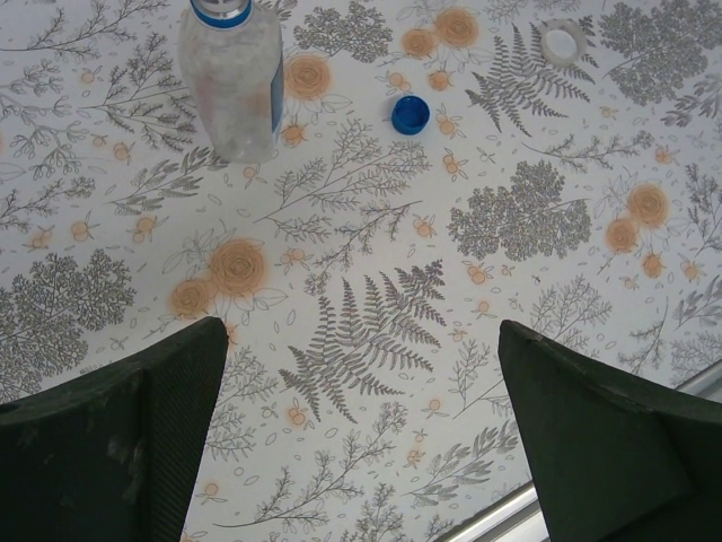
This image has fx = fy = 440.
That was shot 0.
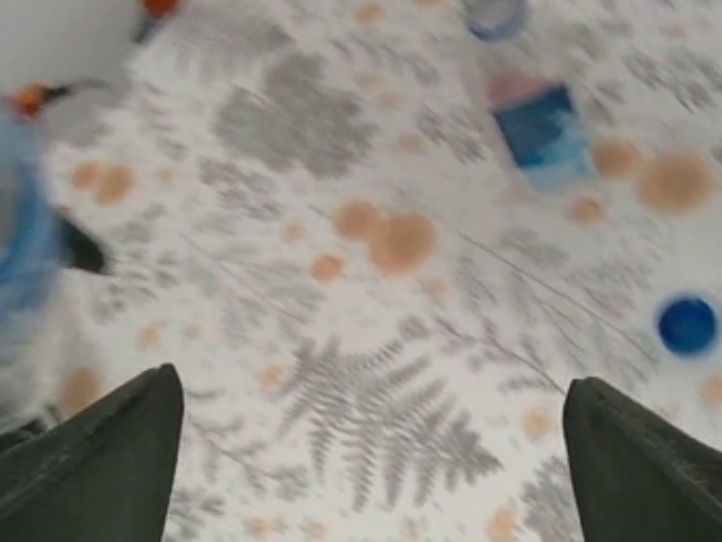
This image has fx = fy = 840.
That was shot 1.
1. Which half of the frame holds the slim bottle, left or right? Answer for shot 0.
Left
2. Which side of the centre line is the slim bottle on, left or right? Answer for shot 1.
Right
